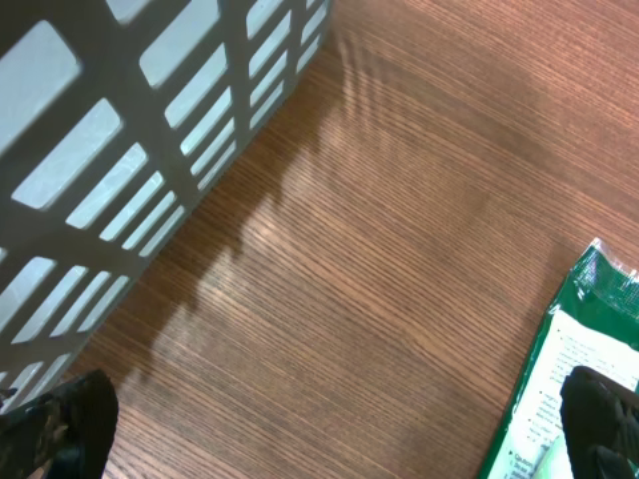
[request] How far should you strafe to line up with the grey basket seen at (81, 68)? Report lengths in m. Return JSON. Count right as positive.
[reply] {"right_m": -0.050}
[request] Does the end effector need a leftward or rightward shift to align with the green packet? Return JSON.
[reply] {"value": "right"}
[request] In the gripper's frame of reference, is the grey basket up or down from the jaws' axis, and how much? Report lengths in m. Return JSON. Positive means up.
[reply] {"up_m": 0.066}
